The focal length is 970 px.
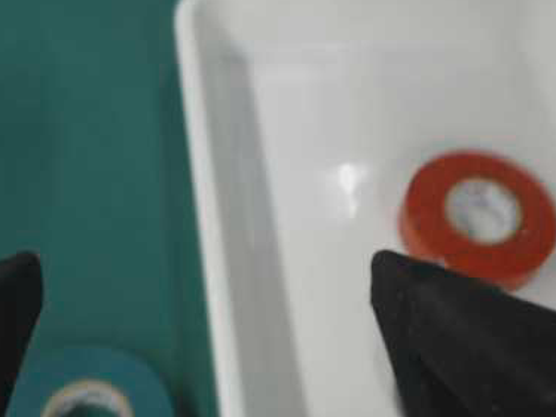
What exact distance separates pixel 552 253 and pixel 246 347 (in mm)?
151

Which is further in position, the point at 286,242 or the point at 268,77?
the point at 268,77

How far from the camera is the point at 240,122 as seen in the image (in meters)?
0.498

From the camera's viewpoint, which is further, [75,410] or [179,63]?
[179,63]

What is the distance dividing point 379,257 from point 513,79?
1.343ft

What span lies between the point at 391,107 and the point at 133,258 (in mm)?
164

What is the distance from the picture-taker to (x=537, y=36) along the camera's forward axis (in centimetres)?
54.1

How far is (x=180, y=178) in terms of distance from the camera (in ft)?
1.556

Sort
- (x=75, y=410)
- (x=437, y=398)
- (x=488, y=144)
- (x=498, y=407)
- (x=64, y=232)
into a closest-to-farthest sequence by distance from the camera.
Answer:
(x=498, y=407) → (x=437, y=398) → (x=75, y=410) → (x=64, y=232) → (x=488, y=144)

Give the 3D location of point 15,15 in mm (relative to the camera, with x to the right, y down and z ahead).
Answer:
(-143, -105, 522)

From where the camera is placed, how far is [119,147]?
0.481 m

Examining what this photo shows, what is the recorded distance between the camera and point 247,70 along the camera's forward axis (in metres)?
0.518

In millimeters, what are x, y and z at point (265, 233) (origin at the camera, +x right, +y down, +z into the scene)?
(-6, 12, 462)

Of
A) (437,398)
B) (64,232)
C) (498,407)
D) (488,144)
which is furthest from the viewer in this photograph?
(488,144)

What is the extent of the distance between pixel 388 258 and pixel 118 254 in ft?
1.024

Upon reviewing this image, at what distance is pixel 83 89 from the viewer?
499 mm

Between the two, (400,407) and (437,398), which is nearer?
(437,398)

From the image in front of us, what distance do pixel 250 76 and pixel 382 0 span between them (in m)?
0.080

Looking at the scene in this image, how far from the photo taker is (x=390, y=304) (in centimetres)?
14.4

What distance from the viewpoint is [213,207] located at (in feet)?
1.381

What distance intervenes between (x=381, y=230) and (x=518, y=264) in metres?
0.066

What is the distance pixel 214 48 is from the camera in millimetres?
508

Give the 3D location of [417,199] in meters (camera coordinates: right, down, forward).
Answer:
(0.065, -0.004, 0.460)
